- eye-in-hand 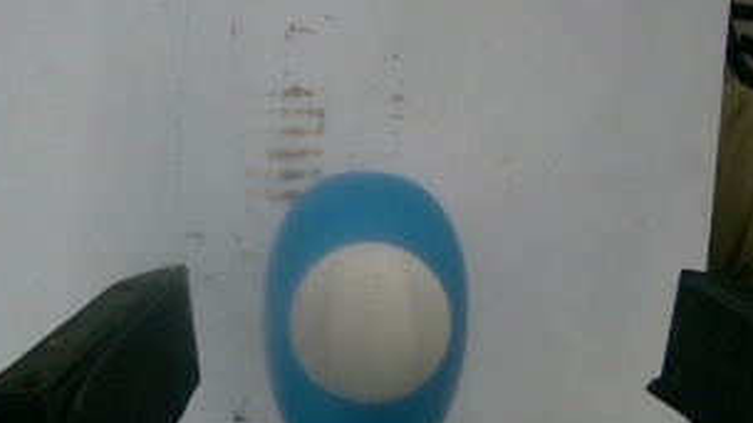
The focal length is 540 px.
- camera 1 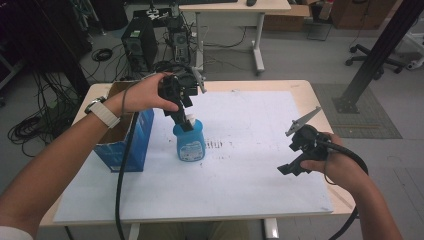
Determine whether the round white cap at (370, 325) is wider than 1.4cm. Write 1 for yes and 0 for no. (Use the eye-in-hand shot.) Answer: 1
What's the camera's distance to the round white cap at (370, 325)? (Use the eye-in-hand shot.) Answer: 10.1cm.
